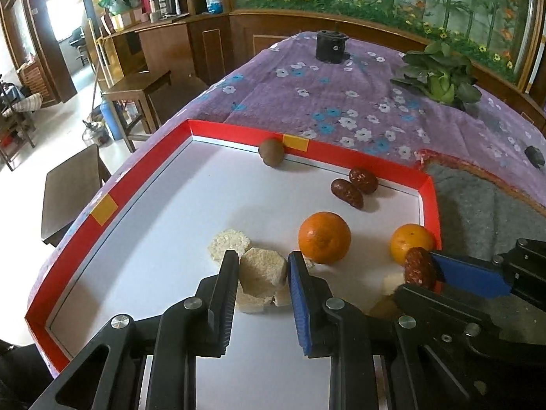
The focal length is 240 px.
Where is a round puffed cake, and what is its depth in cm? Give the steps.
Location: (227, 244)
Endpoints: (209, 253), (248, 237)
Apparent size = √((248 − 209)² + (253 − 237)²) = 42 px
Physical size ≈ 2.8 cm
Depth = focal length × physical size / apparent size = 240 × 2.8 / 42 = 16.0 cm
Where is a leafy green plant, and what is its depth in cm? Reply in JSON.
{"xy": [441, 77], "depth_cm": 29.0}
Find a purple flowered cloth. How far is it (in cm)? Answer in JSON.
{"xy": [343, 102], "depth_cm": 31.2}
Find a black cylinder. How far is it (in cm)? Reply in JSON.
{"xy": [330, 46], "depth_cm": 38.9}
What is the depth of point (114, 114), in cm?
124.5
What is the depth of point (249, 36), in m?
1.148
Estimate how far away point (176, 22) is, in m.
1.034
